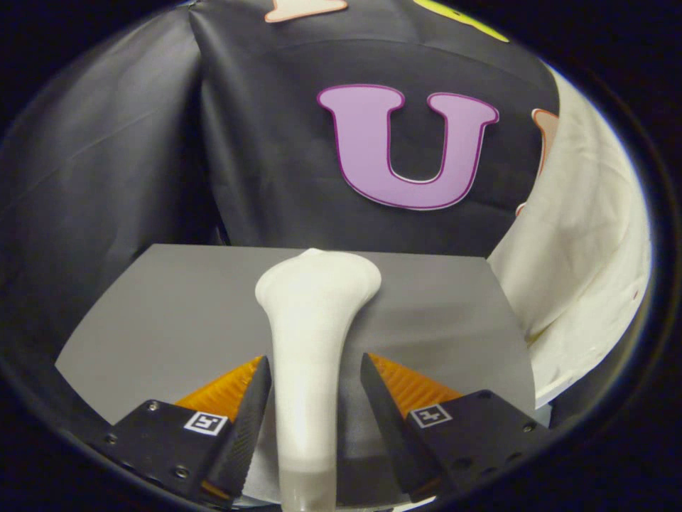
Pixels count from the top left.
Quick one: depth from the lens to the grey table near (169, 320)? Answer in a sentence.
The camera is 19.0 cm from the grey table near (169, 320).

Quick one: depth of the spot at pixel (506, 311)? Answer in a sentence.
The camera is 20.2 cm from the spot at pixel (506, 311).

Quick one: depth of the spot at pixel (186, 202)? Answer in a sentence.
The camera is 36.3 cm from the spot at pixel (186, 202).

